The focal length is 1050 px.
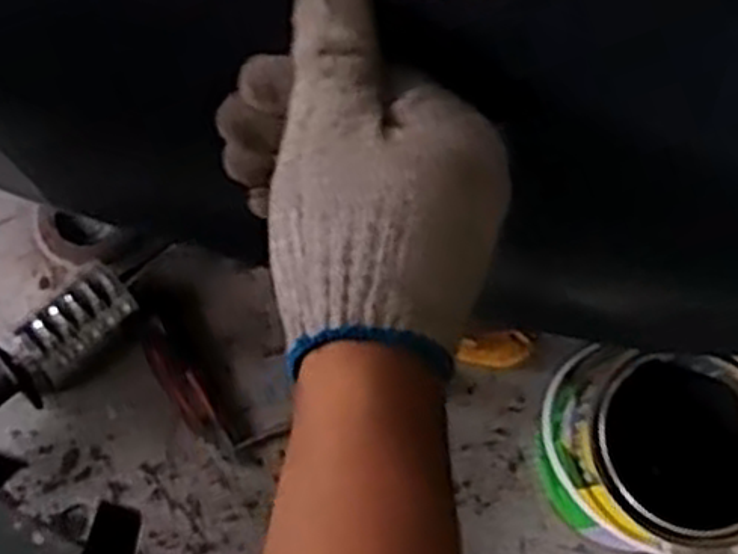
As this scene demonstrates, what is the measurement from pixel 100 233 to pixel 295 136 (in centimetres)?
65.1

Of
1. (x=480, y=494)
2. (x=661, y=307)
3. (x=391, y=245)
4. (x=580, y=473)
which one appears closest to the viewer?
(x=391, y=245)

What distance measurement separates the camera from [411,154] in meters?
0.347

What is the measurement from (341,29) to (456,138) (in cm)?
5.4

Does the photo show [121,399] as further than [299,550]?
Yes

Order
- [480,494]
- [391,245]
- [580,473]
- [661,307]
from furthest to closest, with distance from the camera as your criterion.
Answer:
[480,494]
[580,473]
[661,307]
[391,245]

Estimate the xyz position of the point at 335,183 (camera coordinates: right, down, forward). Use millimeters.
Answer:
(-11, -31, 346)

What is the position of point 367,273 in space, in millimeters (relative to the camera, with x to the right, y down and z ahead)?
(-1, -1, 343)

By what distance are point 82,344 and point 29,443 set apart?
10.2cm

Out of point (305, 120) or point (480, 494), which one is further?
point (480, 494)

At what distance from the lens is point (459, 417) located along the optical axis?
3.178ft

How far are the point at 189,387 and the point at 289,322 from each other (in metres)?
0.583

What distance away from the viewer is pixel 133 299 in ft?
2.999

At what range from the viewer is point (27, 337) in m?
0.877

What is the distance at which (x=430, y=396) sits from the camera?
34.7 centimetres

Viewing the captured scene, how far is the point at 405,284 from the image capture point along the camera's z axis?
1.132 ft

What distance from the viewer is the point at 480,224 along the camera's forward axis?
1.205 feet

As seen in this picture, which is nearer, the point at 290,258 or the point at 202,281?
the point at 290,258

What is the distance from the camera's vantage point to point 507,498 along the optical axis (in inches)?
37.61

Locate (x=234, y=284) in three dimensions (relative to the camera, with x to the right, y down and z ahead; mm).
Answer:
(-126, 7, 975)

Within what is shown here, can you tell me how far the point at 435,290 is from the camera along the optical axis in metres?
0.350

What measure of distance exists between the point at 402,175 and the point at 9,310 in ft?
2.248

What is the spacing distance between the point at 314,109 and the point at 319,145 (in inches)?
0.61
